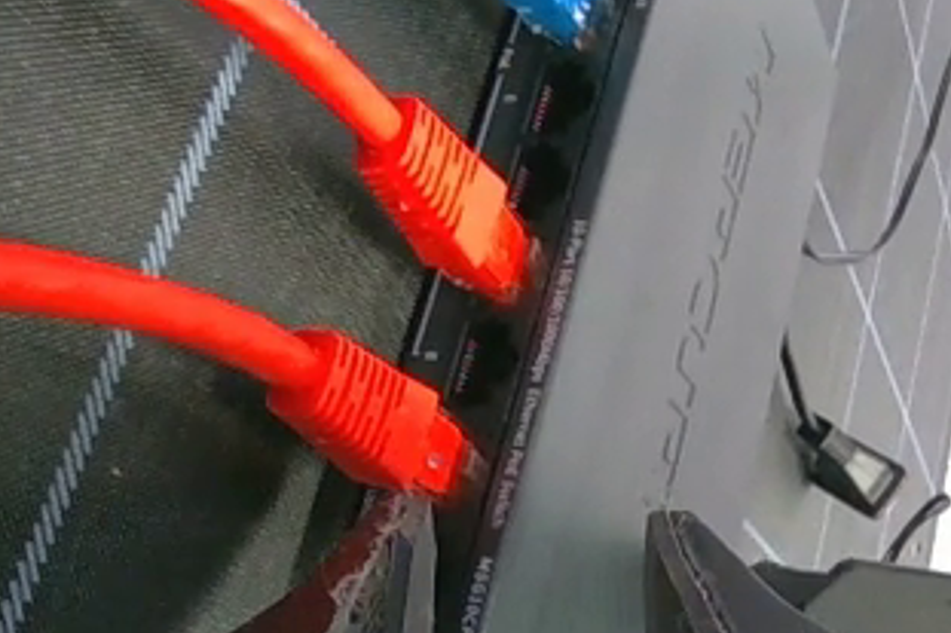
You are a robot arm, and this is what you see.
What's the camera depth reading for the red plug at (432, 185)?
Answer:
Around 0.153 m.
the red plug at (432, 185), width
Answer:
Around 0.015 m.
